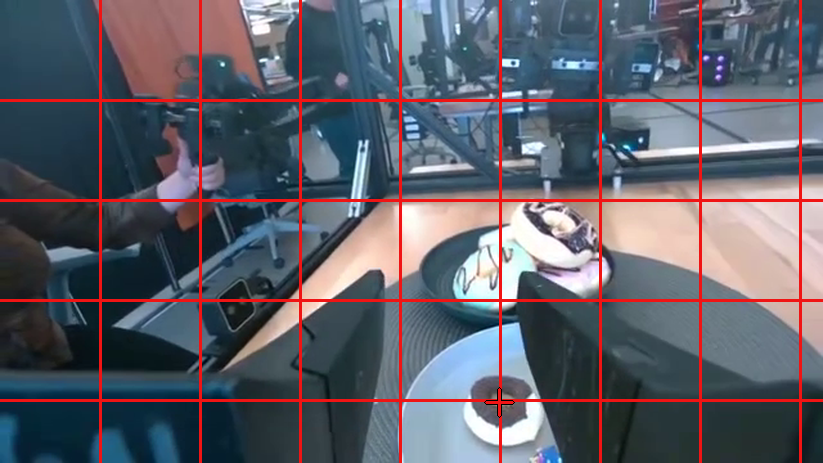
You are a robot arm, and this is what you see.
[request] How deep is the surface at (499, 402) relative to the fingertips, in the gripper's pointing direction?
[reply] Only counting the approach direction, the surface at (499, 402) is forward of the fingertip plane by 11.6 cm.
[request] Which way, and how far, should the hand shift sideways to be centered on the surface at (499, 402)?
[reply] The side-to-side move that centers the gripper on the surface at (499, 402) is 4.6 cm to the right.
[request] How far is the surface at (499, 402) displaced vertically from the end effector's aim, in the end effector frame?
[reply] Aligning the fingers with the surface at (499, 402), as seen in the wrist camera, takes a vertical move of 14.0 cm down.
